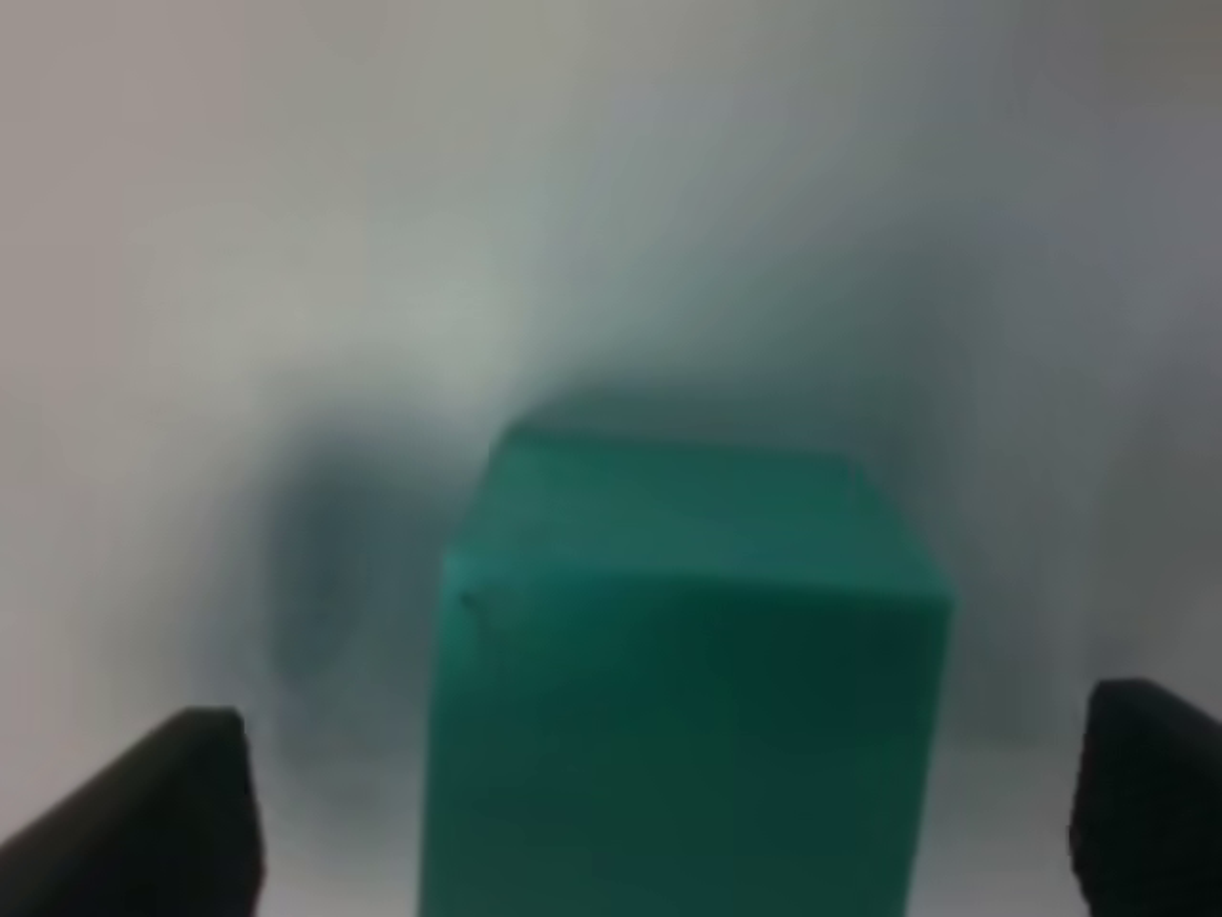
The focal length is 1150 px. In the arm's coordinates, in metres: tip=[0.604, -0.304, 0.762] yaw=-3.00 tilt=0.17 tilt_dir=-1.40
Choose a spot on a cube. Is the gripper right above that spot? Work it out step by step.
Cube: at (690, 669)
Where the gripper would land: (651, 760)
Error right in the image ≈ 0.003 m
Error up in the image ≈ 0.017 m
Image right, in the arm's axes = (cos(yaw), sin(yaw)) = (cos(-3.00), sin(-3.00)) = (-0.990, -0.141)
Image up, in the arm's axes = (-sin(yaw), cos(yaw)) = (0.141, -0.990)
Move = error right · image right + error up · image up = 0.003 · (-0.990, -0.141) + 0.017 · (0.141, -0.990) = (-0.001, -0.017) m
Goal = tip + move = (0.604, -0.304) + (-0.001, -0.017) = (0.603, -0.321) m
Distance to move = √((-0.001)² + (-0.017)²) = 0.017 m
Lined up (within 0.02 m)? 0.017 < 0.02, so yes
